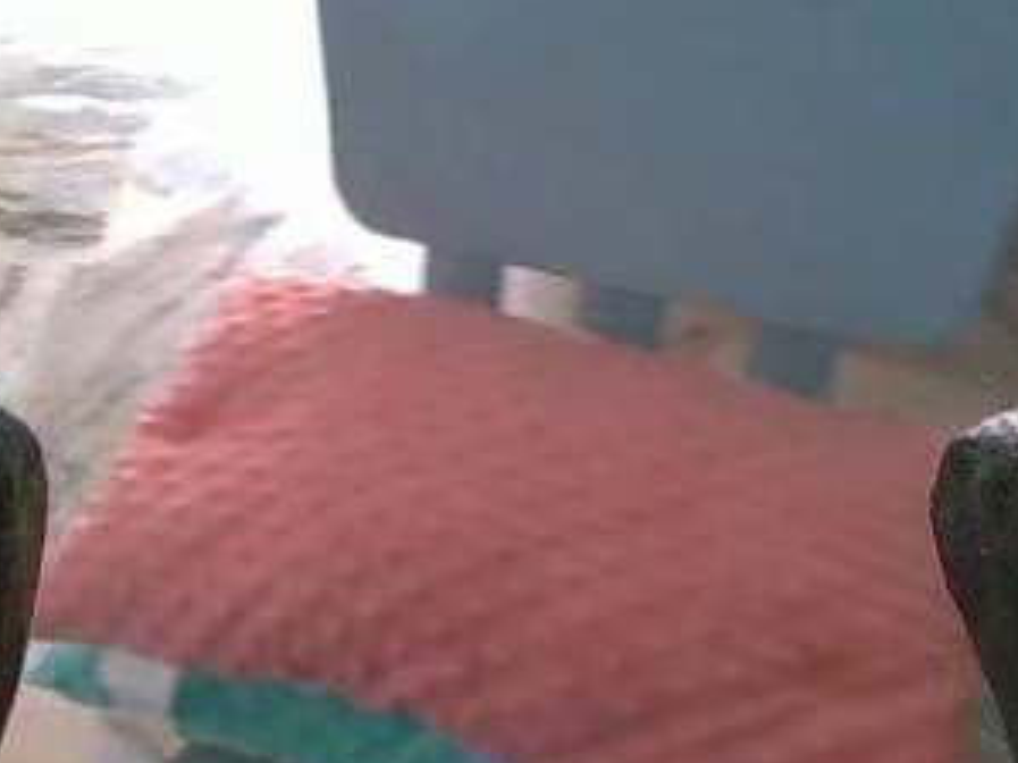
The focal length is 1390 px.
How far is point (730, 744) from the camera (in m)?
0.543
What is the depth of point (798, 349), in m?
0.711
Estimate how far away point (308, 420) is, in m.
0.664
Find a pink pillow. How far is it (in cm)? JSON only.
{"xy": [648, 577], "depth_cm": 57.0}
